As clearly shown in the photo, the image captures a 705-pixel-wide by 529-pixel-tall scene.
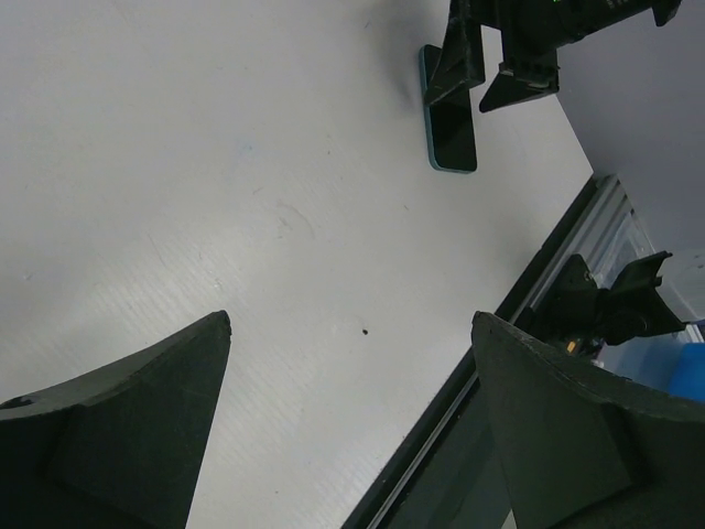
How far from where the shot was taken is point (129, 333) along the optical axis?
29.8 cm

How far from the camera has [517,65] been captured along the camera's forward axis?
0.393 meters

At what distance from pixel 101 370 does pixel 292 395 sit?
0.277m

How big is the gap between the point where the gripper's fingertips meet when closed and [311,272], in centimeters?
23.6

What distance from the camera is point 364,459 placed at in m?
0.388

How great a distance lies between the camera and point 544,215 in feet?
1.927

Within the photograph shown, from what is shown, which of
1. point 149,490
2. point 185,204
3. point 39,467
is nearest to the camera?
point 39,467

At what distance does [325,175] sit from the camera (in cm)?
40.3

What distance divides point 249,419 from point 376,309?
0.152m

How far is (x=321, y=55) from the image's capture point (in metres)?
0.417

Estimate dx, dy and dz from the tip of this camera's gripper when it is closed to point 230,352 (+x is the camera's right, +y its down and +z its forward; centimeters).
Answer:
(-9.5, 4.5, 18.5)

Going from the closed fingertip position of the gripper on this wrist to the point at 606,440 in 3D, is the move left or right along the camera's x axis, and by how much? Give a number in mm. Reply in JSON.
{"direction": "right", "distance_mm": 42}

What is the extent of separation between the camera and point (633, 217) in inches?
28.77

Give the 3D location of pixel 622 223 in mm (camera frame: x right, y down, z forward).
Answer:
(444, -80, 710)

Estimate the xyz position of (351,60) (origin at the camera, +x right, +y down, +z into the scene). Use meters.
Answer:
(-0.003, -0.215, 0.437)

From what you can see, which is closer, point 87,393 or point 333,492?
point 87,393

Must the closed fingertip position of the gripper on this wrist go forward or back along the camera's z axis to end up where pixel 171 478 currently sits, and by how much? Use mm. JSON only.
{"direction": "back", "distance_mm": 47}

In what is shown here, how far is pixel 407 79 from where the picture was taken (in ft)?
1.564

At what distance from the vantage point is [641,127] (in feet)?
2.141

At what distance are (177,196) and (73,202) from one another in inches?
2.70

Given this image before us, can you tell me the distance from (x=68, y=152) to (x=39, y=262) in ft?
0.255

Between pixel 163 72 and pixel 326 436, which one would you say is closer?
pixel 163 72

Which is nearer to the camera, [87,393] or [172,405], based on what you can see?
[87,393]

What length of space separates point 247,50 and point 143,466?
37.3 cm

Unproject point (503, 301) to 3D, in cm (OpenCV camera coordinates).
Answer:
(18.0, 3.6, 52.1)

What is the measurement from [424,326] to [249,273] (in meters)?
0.192

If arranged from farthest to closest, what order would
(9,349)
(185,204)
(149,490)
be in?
(185,204), (9,349), (149,490)
